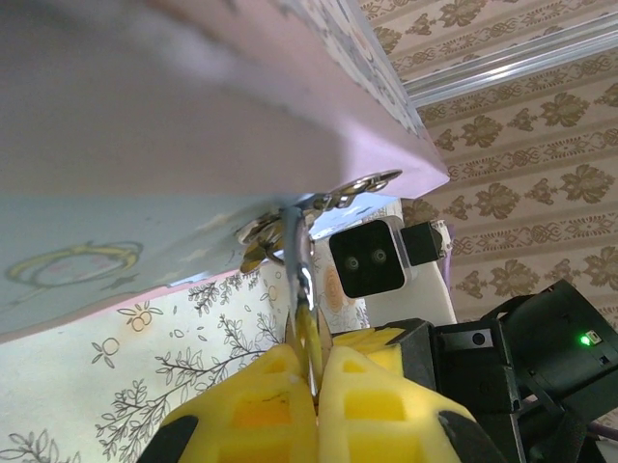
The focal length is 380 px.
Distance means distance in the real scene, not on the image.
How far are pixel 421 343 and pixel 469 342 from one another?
39 millimetres

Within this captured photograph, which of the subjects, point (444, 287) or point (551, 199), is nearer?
point (444, 287)

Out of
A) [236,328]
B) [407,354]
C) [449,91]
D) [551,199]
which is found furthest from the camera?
[449,91]

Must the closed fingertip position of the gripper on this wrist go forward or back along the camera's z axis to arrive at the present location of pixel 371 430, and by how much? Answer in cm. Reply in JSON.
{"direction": "back", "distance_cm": 3.5}

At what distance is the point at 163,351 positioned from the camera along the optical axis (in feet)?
0.471

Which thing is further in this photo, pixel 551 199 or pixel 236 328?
pixel 551 199

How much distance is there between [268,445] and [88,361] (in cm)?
8.6

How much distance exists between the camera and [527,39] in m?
0.663

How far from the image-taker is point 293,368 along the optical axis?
81mm

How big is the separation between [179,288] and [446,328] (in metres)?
0.138

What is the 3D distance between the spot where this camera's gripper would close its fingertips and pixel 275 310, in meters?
0.132

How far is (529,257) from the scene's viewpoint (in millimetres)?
612

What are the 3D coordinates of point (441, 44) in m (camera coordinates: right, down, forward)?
(0.232, -0.337, 0.670)

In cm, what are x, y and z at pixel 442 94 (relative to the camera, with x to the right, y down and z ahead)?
(25.8, -27.4, 74.1)

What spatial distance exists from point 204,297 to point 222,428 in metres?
0.115

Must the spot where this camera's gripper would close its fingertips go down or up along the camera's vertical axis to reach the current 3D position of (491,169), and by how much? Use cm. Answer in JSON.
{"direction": "up", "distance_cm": 14.8}

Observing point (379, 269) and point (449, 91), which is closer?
point (379, 269)

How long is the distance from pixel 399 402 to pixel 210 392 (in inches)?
1.40

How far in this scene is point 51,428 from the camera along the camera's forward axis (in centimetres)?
10.4

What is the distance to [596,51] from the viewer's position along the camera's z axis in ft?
2.127

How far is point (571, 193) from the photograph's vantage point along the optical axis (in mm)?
610

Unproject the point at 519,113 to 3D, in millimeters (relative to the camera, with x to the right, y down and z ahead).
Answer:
(378, -217, 679)

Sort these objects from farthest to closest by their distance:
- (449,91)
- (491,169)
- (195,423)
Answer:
(449,91)
(491,169)
(195,423)

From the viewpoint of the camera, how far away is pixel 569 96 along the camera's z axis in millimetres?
650

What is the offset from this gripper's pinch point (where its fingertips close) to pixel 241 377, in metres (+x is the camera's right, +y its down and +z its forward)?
(-0.016, -0.005, -0.017)

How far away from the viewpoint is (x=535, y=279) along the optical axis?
1.968 feet

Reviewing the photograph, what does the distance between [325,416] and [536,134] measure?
74.2 cm
